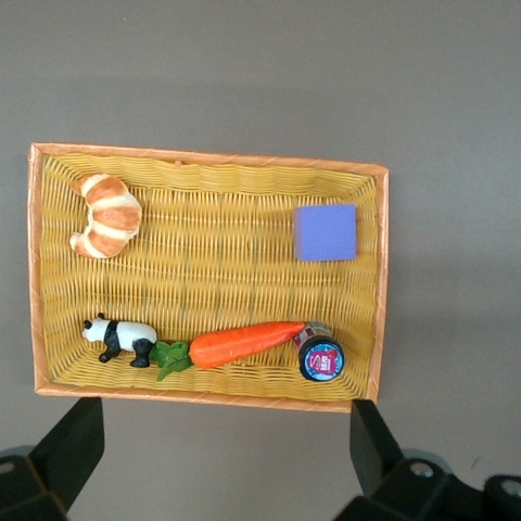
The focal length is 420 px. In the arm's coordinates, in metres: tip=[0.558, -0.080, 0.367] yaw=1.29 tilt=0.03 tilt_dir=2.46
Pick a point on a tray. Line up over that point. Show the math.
Tray: at (210, 265)
Going straight down, the gripper lands at: (242, 297)
Error right in the image ≈ -0.039 m
Error up in the image ≈ 0.041 m
Image right, in the arm's axes = (cos(yaw), sin(yaw)) = (cos(1.29), sin(1.29)) = (0.277, 0.961)
Image up, in the arm's axes = (-sin(yaw), cos(yaw)) = (-0.961, 0.277)
Move = error right × image right + error up × image up = -0.039 × (0.277, 0.961) + 0.041 × (-0.961, 0.277) = (-0.050, -0.026) m
Goal = tip + move = (0.558, -0.080) + (-0.050, -0.026) = (0.508, -0.106) m
Length of the move = √((-0.050)² + (-0.026)²) = 0.056 m
Lined up before the move (within 0.02 m)? 0.056 ≥ 0.02, so no
